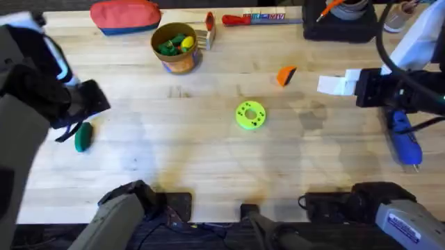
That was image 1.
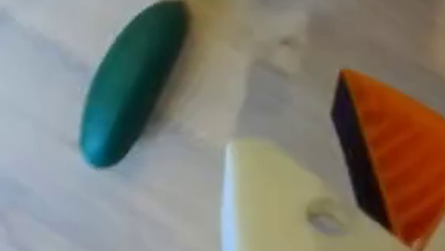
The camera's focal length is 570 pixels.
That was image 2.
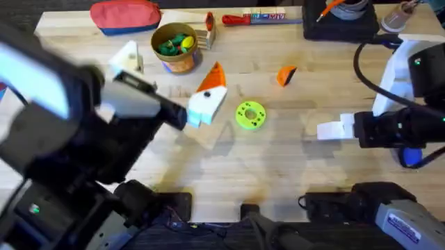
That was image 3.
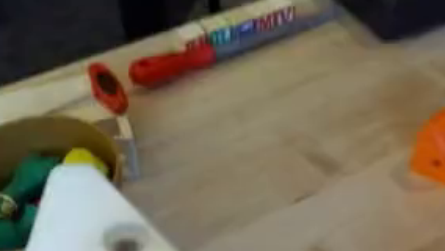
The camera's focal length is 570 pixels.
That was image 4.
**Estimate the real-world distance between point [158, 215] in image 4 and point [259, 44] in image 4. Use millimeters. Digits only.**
281

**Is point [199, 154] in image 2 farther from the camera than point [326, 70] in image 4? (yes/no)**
no

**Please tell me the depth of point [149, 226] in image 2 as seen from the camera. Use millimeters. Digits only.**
320

